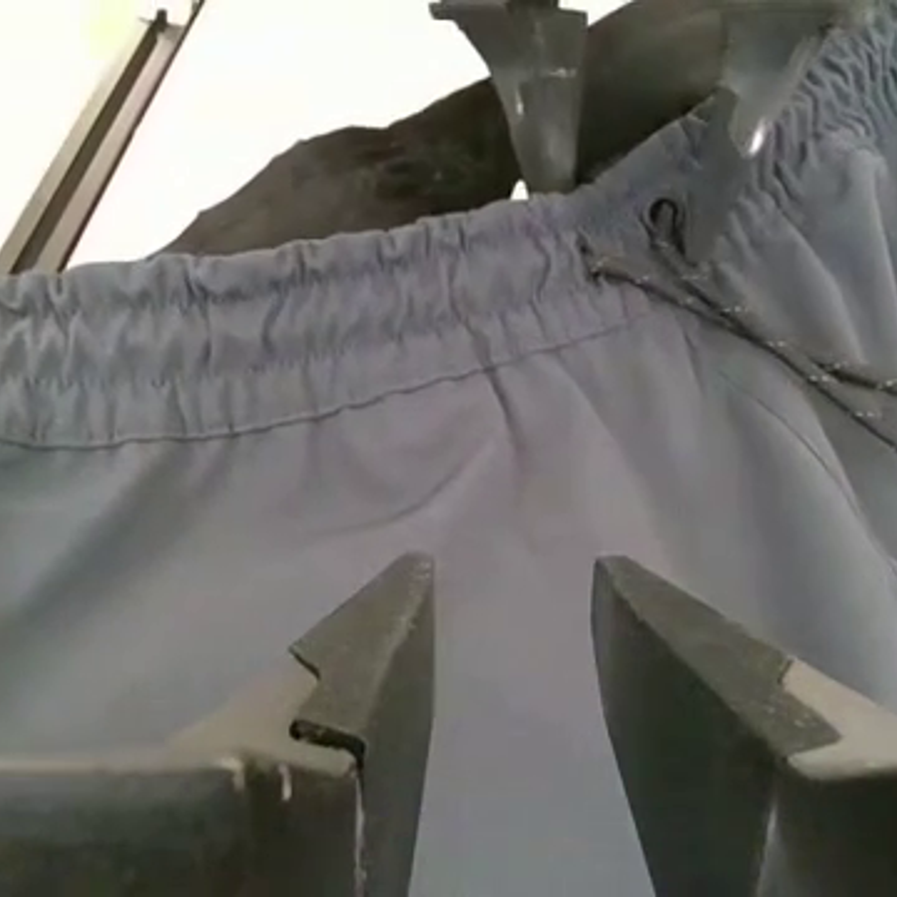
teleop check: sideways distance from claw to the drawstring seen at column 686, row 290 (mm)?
66 mm right
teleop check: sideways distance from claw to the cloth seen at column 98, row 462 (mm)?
90 mm left
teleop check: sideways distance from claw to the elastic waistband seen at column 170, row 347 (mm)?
76 mm left
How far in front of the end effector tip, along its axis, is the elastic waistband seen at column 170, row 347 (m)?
0.102 m
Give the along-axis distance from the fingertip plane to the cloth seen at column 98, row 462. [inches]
3.3 in
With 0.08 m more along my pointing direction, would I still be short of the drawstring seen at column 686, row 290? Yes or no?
yes
